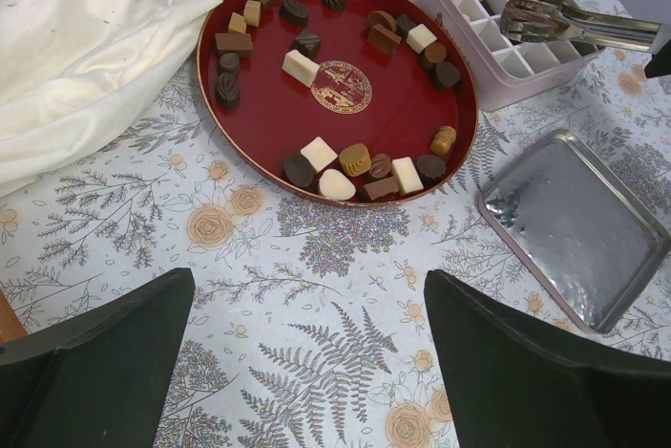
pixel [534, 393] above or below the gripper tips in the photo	Below.
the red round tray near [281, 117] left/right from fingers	Left: 3.3 cm.
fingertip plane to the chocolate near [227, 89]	26.8 cm.
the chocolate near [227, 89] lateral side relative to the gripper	Left.
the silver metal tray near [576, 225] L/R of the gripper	Right.
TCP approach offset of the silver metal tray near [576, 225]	20.6 cm.
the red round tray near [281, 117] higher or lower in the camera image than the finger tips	Higher.
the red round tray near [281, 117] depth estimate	41.1 cm.
